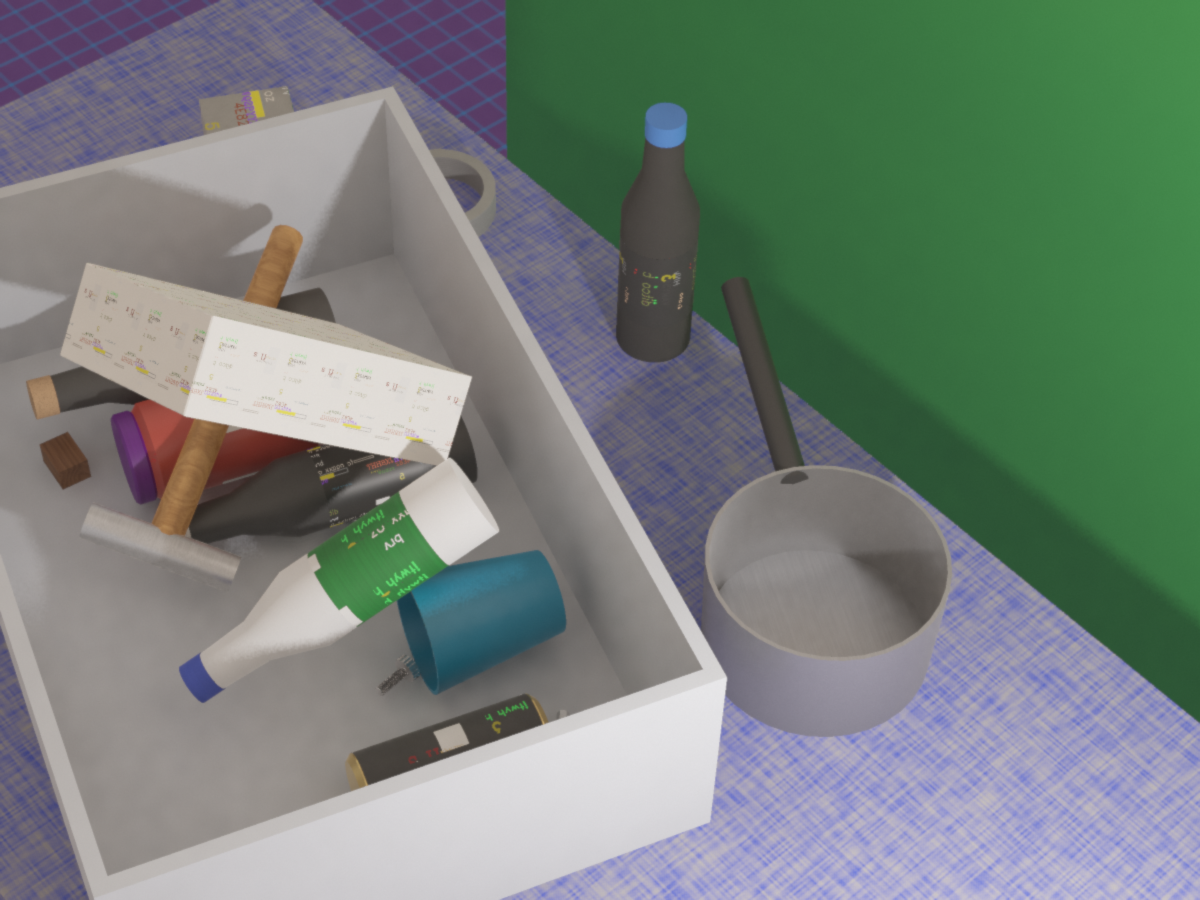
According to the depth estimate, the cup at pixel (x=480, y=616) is 1.55 m from the camera.
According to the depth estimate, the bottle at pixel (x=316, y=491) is 1.65 m from the camera.
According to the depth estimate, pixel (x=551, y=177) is 2.51 m from the camera.
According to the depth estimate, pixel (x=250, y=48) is 2.05 m from the camera.
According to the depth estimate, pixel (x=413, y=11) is 3.48 m from the camera.
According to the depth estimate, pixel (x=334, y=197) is 1.81 m from the camera.
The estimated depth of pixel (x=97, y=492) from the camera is 1.71 m.
